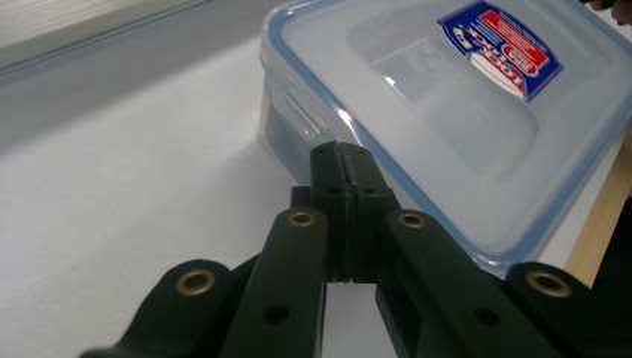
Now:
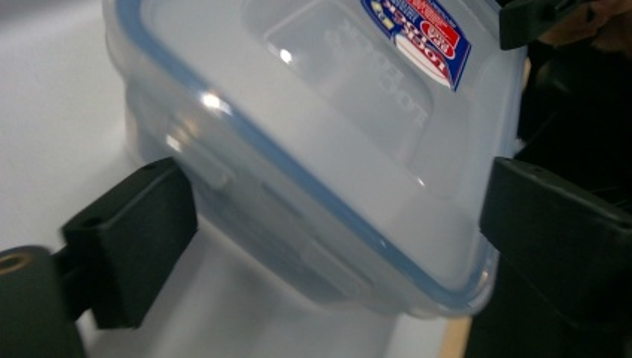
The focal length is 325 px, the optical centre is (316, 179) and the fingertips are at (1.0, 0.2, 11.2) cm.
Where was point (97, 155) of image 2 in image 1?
[239, 138]
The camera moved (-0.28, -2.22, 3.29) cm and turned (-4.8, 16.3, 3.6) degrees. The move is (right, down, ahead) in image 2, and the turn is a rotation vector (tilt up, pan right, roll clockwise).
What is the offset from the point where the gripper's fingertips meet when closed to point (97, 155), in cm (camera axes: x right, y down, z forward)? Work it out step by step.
Match in image 1: (239, 138)
Lens distortion: small
With the camera's turn undone = (239, 138) rotated by (4.8, -16.3, -3.6) degrees = (125, 112)
Disparity in y = 112 - 155 = -43 px
Pixels from centre = 112 - 179 = -67 px
Depth = (focal length * move down - pixels from centre * move ahead) / disparity = (325 * (-2.22) - (-67) * 3.29) / (-43) = (-721.5 - (-220.43)) / (-43) = -501.07 / (-43) = 11.7 cm
Right of the camera = (x - centre x) * depth / focal length = (97 - 316) * 11.7 / 325 = -7.9 cm
Down from the camera = (y - centre y) * depth / focal length = (155 - 179) * 11.7 / 325 = -0.9 cm
From the fingertips = (right, down, depth) - fingertips = (-7.9, -0.9, 11.7) - (1.0, 0.2, 11.2) = (-8.9, -1.1, 0.5) cm
If I closed now, would that point be between the fingertips? no
